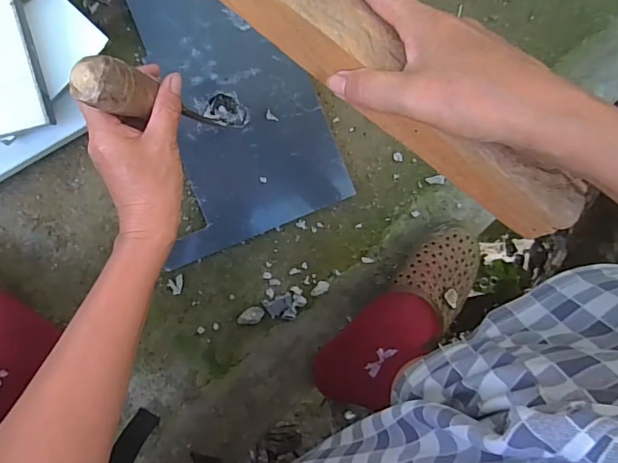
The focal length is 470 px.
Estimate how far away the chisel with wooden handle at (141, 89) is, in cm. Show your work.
Opposite edges: (77, 62), (223, 127)
True span ≈ 13.9 cm
Span in pixels = √((223 - 77)² + (127 - 62)²) = 160 px
Distance = focal length · true span / span in pixels = 470 · 13.9 / 160 = 40.8 cm
